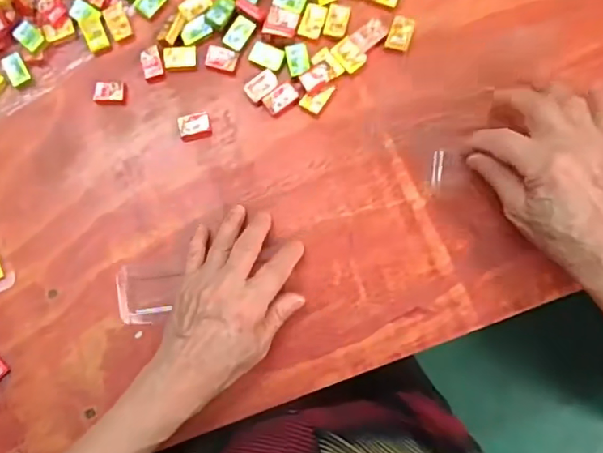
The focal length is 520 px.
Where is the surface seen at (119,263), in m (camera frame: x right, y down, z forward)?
(-0.147, 0.030, 0.405)

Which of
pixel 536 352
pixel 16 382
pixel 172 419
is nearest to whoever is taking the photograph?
pixel 172 419

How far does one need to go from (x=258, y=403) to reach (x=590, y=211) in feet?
0.84

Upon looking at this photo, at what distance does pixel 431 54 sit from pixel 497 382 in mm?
840

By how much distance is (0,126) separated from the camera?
0.42 metres

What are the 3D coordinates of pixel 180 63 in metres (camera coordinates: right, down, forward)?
(-0.099, -0.131, 0.422)

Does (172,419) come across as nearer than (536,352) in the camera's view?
Yes

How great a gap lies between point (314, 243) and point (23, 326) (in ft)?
0.81

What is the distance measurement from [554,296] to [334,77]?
229 mm

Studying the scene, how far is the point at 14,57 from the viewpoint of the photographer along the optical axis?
1.355 ft

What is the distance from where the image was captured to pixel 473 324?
1.344 feet

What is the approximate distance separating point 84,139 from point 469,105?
11.96 inches

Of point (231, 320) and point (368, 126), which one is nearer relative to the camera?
point (231, 320)

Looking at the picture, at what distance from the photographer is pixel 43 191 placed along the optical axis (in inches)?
16.46

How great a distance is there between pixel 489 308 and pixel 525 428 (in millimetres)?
792

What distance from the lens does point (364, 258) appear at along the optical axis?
41.4cm

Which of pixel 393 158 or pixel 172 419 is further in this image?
pixel 393 158

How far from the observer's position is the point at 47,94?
423 mm

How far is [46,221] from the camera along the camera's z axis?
41.4 centimetres

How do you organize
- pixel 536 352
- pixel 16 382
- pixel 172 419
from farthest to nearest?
pixel 536 352 > pixel 16 382 > pixel 172 419

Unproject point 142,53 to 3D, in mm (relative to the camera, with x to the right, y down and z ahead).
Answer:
(-130, -139, 419)

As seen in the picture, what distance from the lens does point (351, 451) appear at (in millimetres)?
394

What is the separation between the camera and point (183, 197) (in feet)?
1.36
